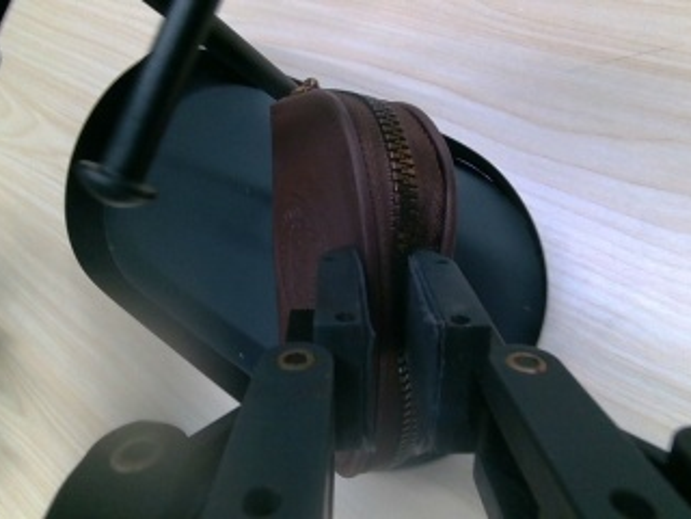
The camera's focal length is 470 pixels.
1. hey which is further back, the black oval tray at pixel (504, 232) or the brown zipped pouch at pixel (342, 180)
the black oval tray
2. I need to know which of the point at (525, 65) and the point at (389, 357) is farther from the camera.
the point at (525, 65)
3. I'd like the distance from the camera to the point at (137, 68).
~284 millimetres
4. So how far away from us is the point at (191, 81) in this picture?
~303 millimetres
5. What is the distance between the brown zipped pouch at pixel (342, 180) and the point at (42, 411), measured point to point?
~310 millimetres
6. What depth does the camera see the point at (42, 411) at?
~310 millimetres
